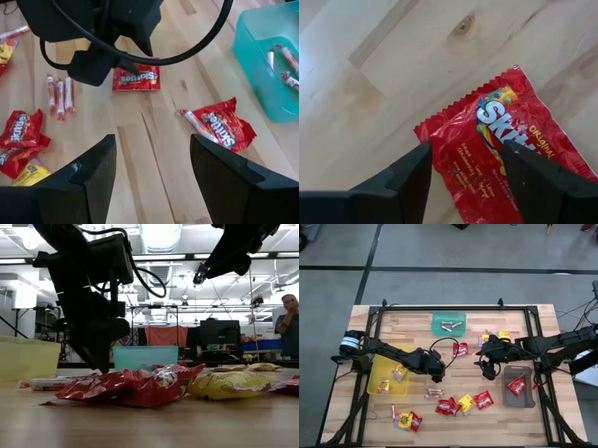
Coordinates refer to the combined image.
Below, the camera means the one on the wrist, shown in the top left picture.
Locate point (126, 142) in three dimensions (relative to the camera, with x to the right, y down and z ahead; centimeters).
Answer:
(-3.5, 4.7, 30.6)

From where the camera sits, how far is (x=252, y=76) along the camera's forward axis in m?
0.334

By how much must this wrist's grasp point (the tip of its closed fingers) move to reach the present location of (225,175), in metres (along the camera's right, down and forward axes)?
(0.023, 0.005, -0.033)

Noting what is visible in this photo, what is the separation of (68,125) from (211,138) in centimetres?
22.2

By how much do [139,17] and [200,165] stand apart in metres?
0.194

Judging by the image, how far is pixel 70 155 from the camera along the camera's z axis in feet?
0.986

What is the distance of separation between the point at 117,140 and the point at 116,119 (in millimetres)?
36

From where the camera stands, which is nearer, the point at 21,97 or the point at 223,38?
the point at 21,97

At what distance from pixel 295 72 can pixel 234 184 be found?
13.99 inches

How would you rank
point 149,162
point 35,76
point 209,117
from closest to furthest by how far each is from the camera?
1. point 149,162
2. point 209,117
3. point 35,76

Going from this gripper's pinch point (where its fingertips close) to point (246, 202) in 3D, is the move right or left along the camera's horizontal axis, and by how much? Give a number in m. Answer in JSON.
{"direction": "right", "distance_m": 0.026}

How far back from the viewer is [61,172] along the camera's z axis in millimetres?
64

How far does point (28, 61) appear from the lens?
0.392 meters

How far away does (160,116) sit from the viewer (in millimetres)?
325

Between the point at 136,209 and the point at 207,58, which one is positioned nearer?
the point at 136,209

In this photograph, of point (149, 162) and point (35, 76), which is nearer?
point (149, 162)

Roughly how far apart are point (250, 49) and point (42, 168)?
0.360 metres

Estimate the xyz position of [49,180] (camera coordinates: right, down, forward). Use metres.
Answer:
(-0.030, 0.020, 0.059)

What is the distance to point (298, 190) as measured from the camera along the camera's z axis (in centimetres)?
4.8

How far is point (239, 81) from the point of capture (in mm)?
350

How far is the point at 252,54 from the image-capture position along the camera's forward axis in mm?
319

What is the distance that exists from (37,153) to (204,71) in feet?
0.995

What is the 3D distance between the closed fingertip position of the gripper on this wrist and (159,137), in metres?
0.201

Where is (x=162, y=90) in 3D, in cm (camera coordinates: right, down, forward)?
(2.1, -3.8, 34.8)

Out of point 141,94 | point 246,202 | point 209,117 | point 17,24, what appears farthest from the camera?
point 17,24

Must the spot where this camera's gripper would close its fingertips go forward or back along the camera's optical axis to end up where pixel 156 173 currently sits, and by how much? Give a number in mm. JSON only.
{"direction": "forward", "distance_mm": 175}

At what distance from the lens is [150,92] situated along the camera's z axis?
34.6 cm
